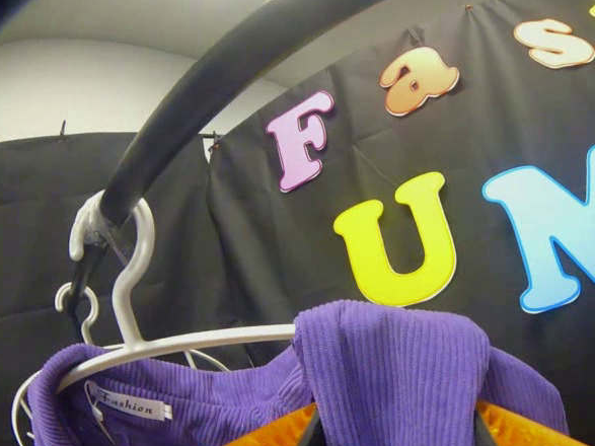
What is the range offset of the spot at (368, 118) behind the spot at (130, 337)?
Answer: approximately 0.815 m
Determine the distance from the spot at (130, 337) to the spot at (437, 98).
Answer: approximately 0.925 m
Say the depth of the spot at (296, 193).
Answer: approximately 1.091 m
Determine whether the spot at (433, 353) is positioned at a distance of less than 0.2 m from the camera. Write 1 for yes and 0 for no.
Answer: 1
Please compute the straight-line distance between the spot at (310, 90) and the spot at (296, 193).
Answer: approximately 0.454 m
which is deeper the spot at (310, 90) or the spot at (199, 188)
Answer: the spot at (199, 188)
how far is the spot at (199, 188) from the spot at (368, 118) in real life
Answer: approximately 0.804 m
